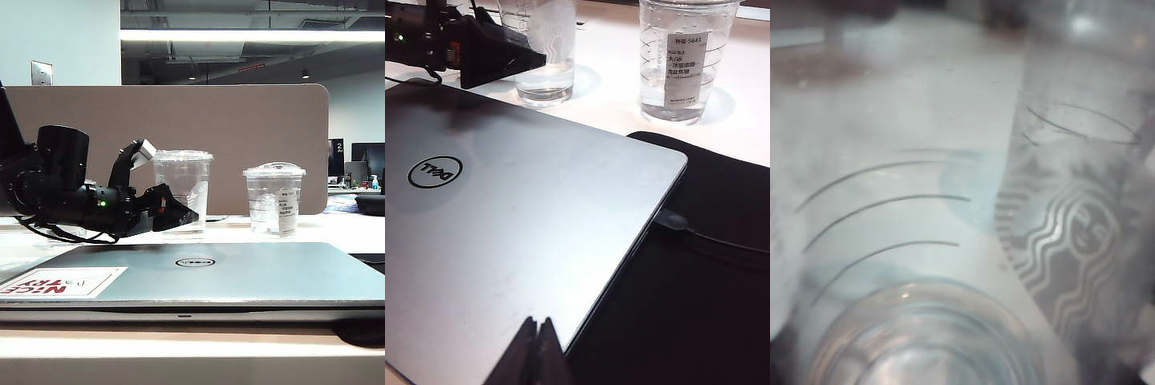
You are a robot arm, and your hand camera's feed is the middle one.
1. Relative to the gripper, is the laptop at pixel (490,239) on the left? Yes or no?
yes
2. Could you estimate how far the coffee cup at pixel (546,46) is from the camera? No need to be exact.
0.36 m
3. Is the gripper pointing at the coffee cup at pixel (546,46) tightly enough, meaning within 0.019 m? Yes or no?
no
